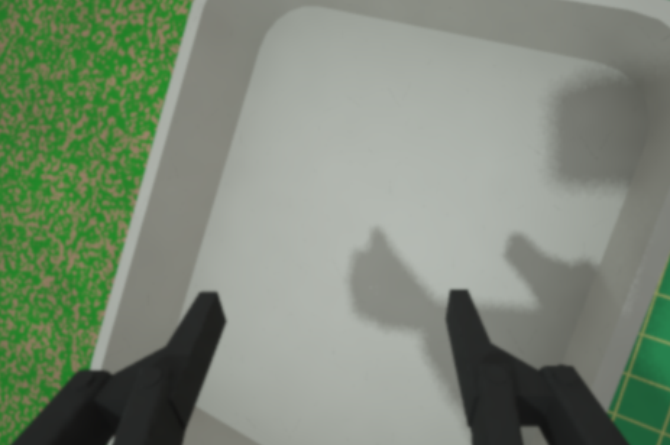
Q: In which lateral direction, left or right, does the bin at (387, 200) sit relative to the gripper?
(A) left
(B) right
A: (B) right
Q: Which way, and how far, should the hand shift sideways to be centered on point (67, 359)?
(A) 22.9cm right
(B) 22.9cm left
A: (B) 22.9cm left
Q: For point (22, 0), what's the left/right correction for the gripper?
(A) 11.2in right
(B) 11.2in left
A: (B) 11.2in left
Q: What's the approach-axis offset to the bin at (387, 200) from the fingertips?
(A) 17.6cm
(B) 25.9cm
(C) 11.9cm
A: (C) 11.9cm
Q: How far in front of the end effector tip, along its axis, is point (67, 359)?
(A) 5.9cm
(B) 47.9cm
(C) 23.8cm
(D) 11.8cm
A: (D) 11.8cm
